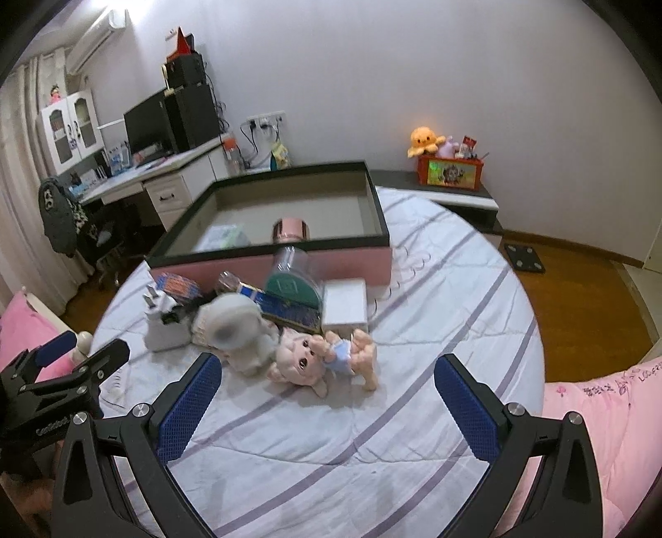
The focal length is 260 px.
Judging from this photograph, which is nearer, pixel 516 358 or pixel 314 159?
pixel 516 358

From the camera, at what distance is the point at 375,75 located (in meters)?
0.969

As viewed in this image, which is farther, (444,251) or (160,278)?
(444,251)

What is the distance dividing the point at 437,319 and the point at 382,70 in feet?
4.419

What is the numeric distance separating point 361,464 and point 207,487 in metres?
0.114

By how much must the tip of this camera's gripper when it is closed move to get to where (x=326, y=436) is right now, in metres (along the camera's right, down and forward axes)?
(-0.001, 0.070, 0.027)

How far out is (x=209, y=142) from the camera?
1.153 meters

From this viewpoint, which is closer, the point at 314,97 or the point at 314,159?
the point at 314,97

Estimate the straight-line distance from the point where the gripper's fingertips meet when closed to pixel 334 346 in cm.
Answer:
5.0

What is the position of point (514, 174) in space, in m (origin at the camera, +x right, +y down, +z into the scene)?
(1.130, -0.655, 1.119)

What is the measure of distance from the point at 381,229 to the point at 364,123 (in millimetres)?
1234

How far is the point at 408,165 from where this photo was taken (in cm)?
128.6

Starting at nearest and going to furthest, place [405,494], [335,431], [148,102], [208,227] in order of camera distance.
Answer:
1. [405,494]
2. [335,431]
3. [208,227]
4. [148,102]

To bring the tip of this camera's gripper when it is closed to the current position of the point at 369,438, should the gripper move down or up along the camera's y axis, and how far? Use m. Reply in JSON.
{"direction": "down", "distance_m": 0.070}

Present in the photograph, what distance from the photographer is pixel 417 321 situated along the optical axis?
0.719 ft

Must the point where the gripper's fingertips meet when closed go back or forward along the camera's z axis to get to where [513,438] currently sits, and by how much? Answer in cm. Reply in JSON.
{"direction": "back", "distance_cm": 8.2}

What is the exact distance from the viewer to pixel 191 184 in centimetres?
108.0

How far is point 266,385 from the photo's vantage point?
191 millimetres

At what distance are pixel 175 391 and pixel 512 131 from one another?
166.7 centimetres

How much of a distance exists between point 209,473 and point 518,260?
5.573 ft

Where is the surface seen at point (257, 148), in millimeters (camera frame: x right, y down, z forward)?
(-418, -826, 1361)

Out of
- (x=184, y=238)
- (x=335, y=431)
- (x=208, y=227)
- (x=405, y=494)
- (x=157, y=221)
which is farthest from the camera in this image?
(x=157, y=221)

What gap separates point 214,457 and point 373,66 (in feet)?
4.925

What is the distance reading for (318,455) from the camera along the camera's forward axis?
0.146 meters

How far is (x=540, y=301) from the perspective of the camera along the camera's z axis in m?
1.017

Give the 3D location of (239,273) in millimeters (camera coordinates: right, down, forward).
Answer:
(-89, -11, 254)

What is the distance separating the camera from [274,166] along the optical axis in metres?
1.251
